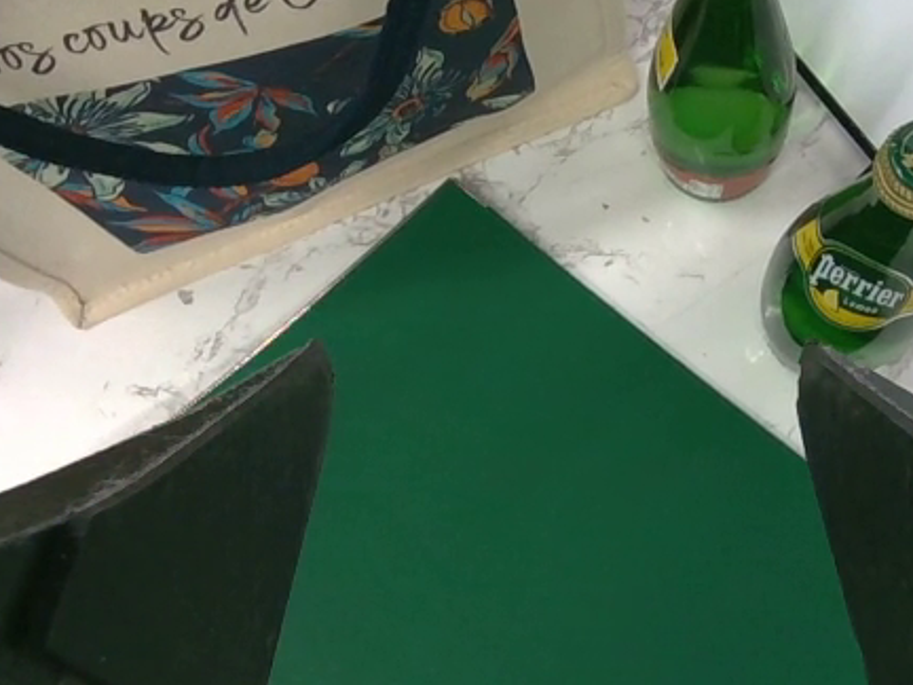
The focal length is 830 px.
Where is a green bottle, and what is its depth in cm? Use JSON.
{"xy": [719, 79], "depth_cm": 34.1}
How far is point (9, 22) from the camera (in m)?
0.26
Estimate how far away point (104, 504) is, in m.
0.08
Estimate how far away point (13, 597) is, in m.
0.07
